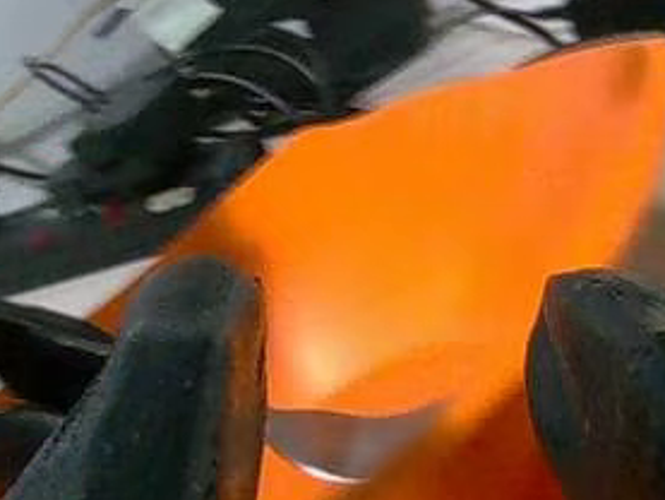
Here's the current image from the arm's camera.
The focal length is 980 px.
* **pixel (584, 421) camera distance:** 9 cm
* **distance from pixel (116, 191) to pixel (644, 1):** 28 cm
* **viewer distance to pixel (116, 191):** 50 cm
